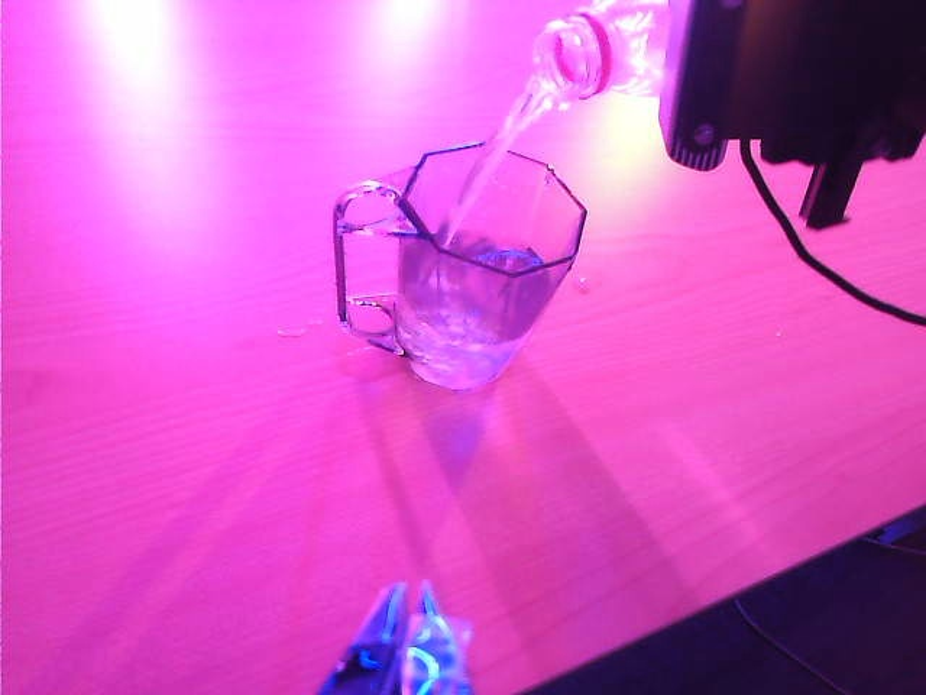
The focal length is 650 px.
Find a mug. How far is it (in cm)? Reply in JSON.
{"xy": [478, 275], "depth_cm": 27.0}
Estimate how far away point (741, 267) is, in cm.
45.9
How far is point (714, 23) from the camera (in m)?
0.228
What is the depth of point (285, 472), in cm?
30.1
